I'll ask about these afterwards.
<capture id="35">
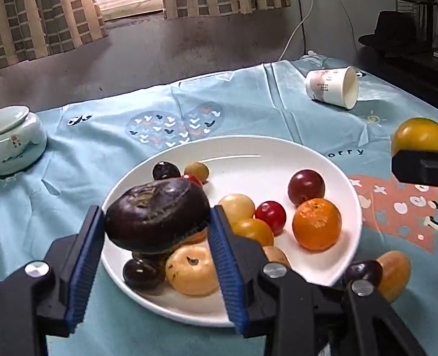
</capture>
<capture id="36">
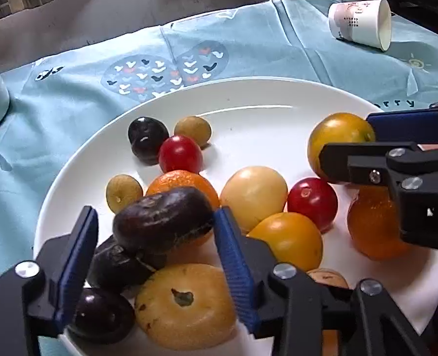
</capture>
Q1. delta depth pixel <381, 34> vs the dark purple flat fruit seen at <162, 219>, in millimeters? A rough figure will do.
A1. Around 228 millimetres

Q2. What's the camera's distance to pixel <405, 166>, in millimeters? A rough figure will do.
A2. Around 91 millimetres

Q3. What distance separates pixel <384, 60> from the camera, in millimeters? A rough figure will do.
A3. Around 319 millimetres

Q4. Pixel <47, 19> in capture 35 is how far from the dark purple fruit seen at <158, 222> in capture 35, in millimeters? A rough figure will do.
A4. Around 965 millimetres

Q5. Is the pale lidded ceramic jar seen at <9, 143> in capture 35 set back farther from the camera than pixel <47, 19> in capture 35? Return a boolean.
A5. False

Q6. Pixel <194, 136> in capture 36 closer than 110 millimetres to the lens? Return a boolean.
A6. False

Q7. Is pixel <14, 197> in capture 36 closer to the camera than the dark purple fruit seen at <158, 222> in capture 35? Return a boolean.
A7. False

